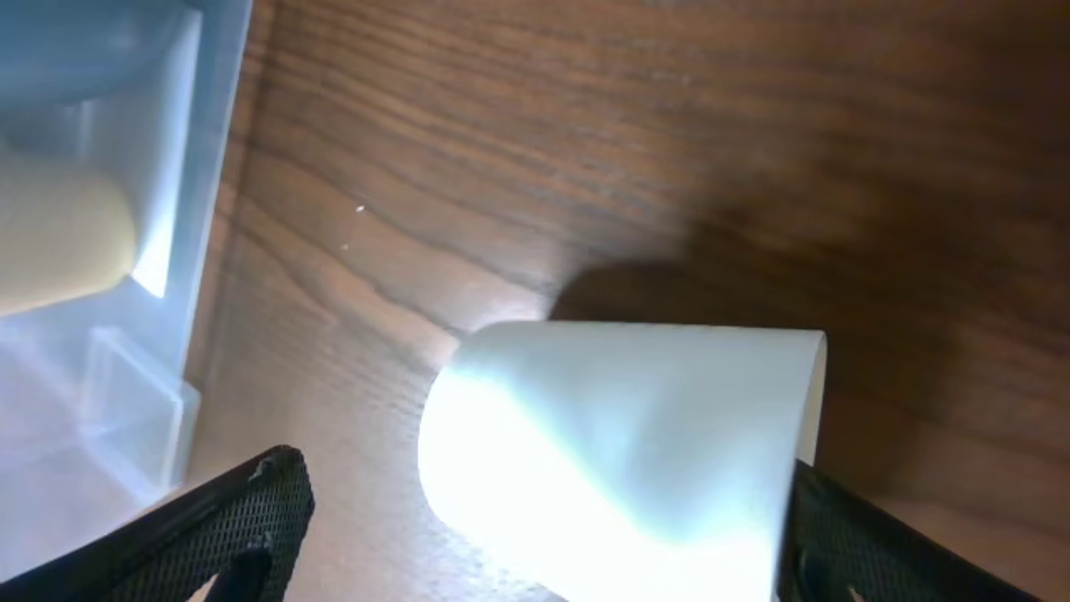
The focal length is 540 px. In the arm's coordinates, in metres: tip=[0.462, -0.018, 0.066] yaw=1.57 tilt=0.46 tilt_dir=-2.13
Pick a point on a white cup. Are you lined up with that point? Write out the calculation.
White cup: pixel (619, 433)
Spot straight below the gripper: (552, 468)
Offset right in the image ~ 0.012 m
Offset up in the image ~ 0.008 m
Image right, in the arm's axes = (cos(yaw), sin(yaw)) = (cos(1.57), sin(1.57)) = (0.001, 1.000)
Image up, in the arm's axes = (-sin(yaw), cos(yaw)) = (-1.000, 0.001)
Move = offset right * image right + offset up * image up = 0.012 * (0.001, 1.000) + 0.008 * (-1.000, 0.001) = (-0.008, 0.012) m
Goal = tip + move = (0.462, -0.018) + (-0.008, 0.012) = (0.454, -0.006) m
Distance to move = sqrt((-0.008)**2 + 0.012**2) = 0.014 m
Lined up (within 0.02 m)? 0.014 < 0.02, so yes
